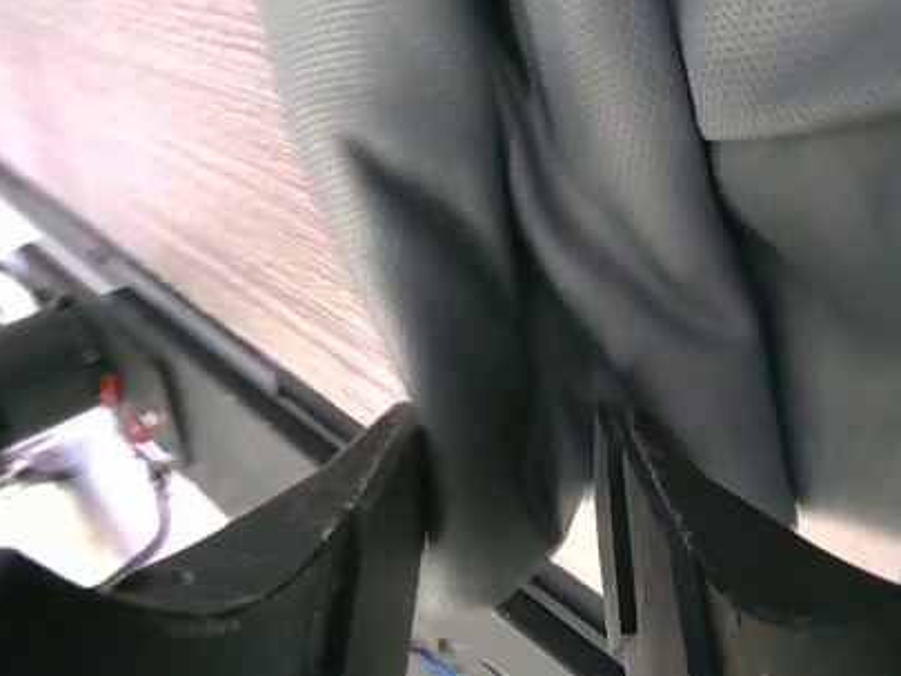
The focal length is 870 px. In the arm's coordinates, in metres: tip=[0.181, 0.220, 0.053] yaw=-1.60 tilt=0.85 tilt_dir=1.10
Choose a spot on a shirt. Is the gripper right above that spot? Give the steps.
Shirt: at (884, 52)
Spot straight below the gripper: (514, 422)
Error right in the picture: about 0.037 m
Error up in the picture: about 0.065 m
Picture right, in the arm's axes = (cos(yaw), sin(yaw)) = (cos(-1.60), sin(-1.60)) = (-0.029, -1.000)
Picture up, in the arm's axes = (-sin(yaw), cos(yaw)) = (1.000, -0.029)
Move = error right * picture right + error up * picture up = 0.037 * (-0.029, -1.000) + 0.065 * (1.000, -0.029) = (0.064, -0.039) m
Goal = tip + move = (0.181, 0.220) + (0.064, -0.039) = (0.245, 0.181) m
Distance to move = sqrt(0.064^2 + (-0.039)^2) = 0.075 m
Lined up (within 0.02 m)? 0.075 >= 0.02, so no
